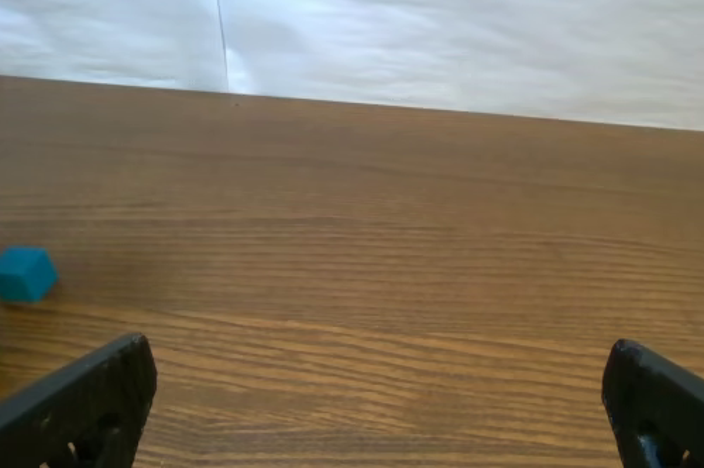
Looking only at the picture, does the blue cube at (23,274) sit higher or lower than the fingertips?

Higher

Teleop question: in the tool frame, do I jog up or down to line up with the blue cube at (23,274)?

Down

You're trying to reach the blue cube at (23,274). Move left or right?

Left

